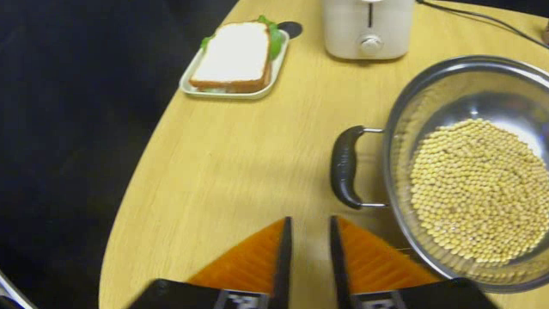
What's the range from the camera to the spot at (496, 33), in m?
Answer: 0.311 m
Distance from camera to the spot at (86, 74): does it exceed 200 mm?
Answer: yes
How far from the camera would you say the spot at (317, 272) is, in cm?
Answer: 21.2 cm
